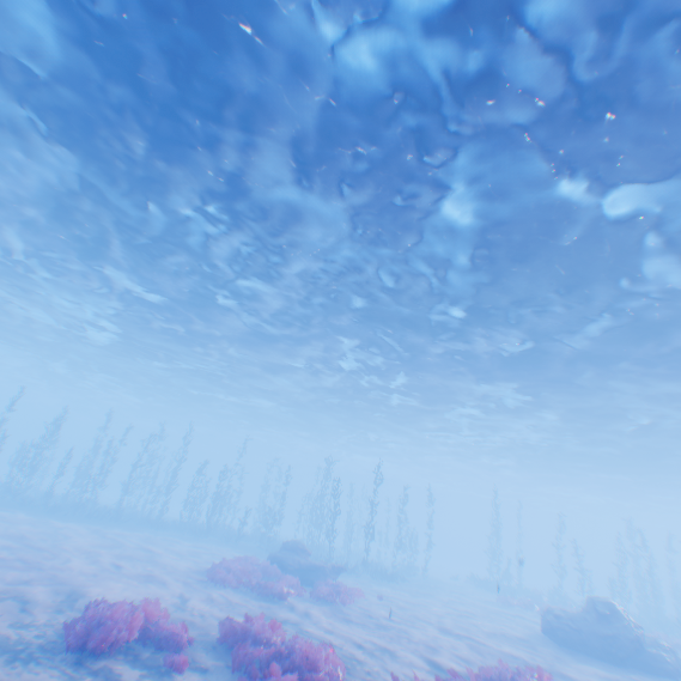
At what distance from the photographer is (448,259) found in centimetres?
1455

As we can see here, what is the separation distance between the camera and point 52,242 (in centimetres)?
1863

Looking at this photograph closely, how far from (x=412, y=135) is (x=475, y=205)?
3.17 metres

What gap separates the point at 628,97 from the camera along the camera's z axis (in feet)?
27.9

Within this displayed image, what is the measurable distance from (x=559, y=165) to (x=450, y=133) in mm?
3110

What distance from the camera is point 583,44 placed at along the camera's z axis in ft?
25.5

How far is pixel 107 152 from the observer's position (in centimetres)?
1269

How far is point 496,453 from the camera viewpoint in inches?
1674

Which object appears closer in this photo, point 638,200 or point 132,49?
point 132,49

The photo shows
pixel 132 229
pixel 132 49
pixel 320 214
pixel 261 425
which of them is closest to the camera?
pixel 132 49

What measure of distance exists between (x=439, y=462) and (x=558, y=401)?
31426mm

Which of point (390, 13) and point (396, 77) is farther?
point (396, 77)

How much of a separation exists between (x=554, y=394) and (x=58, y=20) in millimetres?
28052

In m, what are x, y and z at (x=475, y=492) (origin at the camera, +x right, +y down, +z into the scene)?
(26.95, 30.26, 77.14)

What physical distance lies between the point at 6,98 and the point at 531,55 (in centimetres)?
1468

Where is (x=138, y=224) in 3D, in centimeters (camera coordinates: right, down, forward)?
(-856, -492, 1605)

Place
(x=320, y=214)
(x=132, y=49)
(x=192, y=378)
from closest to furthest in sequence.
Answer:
(x=132, y=49) → (x=320, y=214) → (x=192, y=378)

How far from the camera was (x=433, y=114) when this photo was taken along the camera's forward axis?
9607 mm

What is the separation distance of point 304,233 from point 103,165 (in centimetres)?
737

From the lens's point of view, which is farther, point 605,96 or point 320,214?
point 320,214

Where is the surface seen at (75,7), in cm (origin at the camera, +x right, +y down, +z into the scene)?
(-620, -779, 878)

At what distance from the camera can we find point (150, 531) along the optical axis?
1058 inches

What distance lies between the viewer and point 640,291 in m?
14.3
